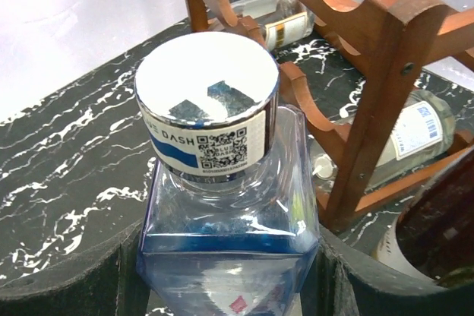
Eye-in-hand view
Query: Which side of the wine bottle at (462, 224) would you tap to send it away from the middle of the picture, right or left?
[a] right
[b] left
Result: b
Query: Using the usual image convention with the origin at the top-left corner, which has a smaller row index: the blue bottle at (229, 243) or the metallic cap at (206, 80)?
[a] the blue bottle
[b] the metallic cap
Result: b
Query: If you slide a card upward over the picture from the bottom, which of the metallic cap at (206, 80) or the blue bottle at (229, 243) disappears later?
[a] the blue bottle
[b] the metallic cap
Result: b
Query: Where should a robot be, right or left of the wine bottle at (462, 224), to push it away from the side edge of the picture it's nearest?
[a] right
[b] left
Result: a
